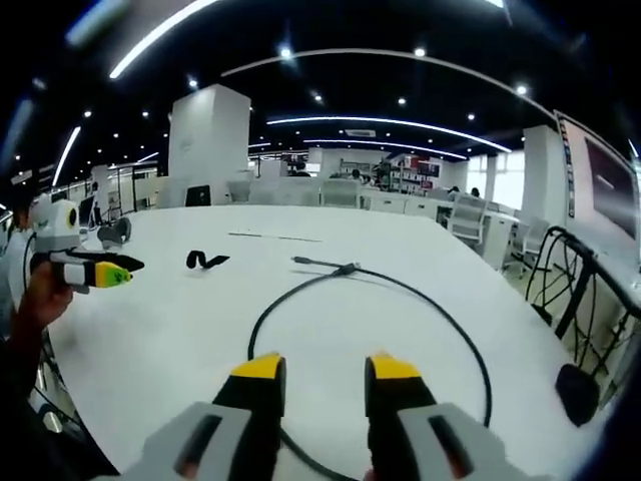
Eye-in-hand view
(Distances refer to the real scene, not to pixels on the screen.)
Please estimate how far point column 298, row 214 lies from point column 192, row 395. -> Approximately 84.2 centimeters
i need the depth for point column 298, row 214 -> Approximately 91.5 centimeters
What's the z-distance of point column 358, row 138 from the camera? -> Approximately 536.5 centimeters
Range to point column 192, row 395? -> Approximately 12.7 centimeters
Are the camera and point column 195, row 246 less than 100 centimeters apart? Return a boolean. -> True
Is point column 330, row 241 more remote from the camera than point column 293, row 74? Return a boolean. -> False
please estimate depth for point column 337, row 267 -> Approximately 36.4 centimeters
